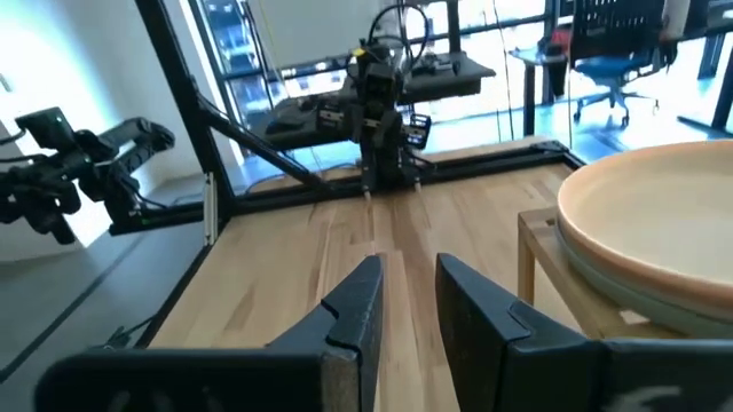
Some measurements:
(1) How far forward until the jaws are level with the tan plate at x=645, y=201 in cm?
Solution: 18.1 centimeters.
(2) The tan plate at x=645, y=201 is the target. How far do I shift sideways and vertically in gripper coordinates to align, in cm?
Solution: 20.6 centimeters right and 4.3 centimeters down.
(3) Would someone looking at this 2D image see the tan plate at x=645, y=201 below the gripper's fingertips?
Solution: No.
